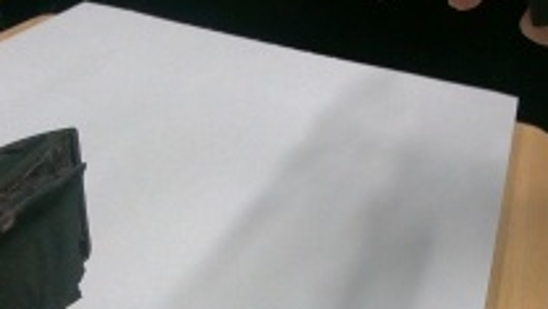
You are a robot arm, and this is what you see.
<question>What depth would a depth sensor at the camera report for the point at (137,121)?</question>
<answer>47.3cm.</answer>
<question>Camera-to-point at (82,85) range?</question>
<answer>51.8cm.</answer>
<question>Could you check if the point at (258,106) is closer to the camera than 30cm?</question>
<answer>Nope.</answer>
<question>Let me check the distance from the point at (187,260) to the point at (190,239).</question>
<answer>1.9cm.</answer>
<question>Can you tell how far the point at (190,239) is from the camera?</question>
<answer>36.2cm.</answer>
